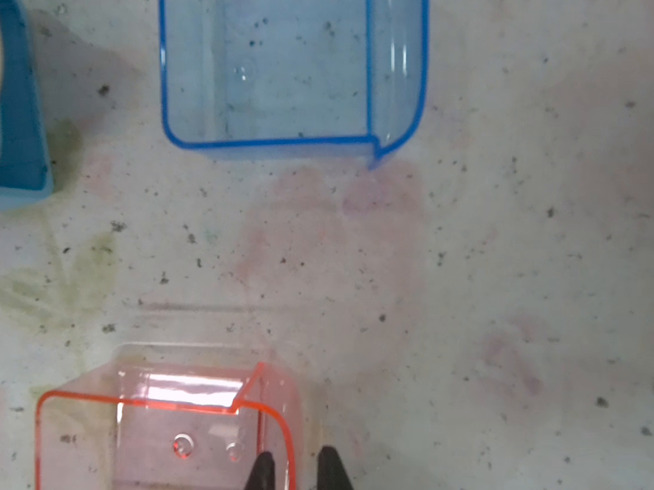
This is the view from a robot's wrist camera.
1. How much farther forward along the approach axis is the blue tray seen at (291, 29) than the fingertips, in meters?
0.063
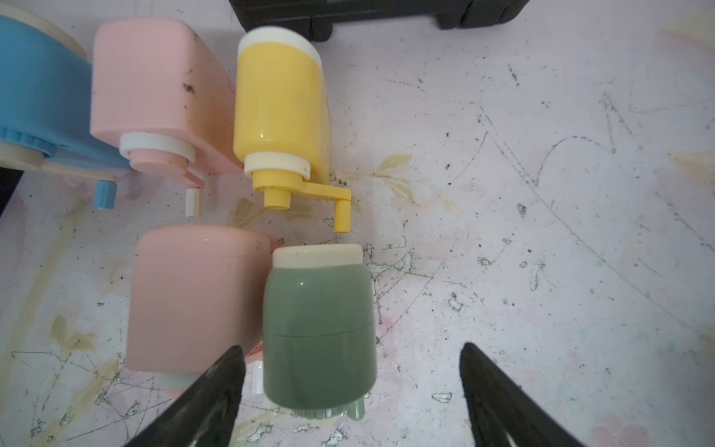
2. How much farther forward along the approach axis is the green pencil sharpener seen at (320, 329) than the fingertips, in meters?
0.014
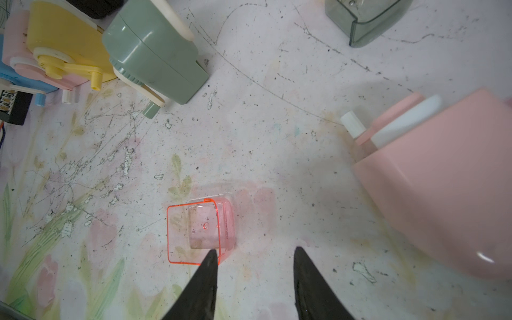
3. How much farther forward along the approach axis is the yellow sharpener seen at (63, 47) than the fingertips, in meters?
0.184
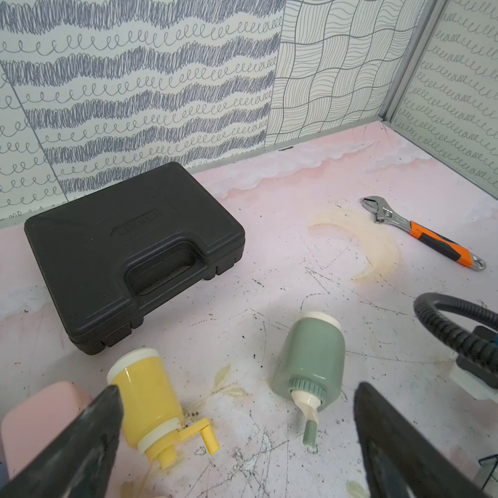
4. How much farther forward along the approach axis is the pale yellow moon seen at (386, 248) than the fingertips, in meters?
0.338
